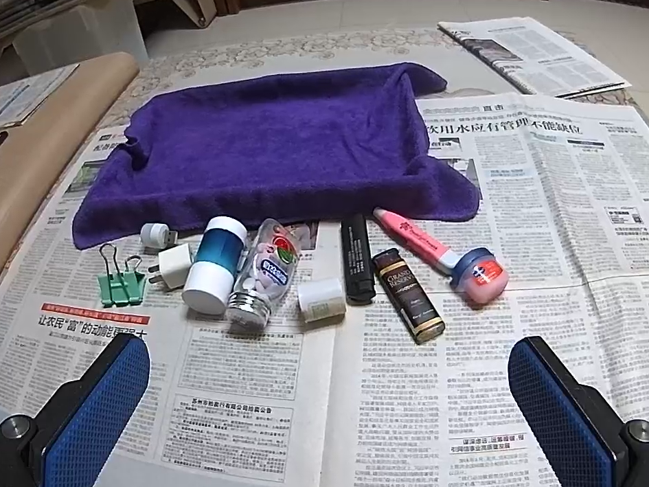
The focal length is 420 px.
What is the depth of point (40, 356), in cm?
30.2
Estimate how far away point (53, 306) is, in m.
0.340
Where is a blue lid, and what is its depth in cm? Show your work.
Pixel: (475, 255)
Opposite edges: (450, 278), (488, 249)
Apparent size = √((488 − 450)² + (278 − 249)²) = 48 px
True size ≈ 3.6 cm
Distance = focal length × true size / apparent size = 420 × 3.6 / 48 = 31.5 cm
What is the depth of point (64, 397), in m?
0.072
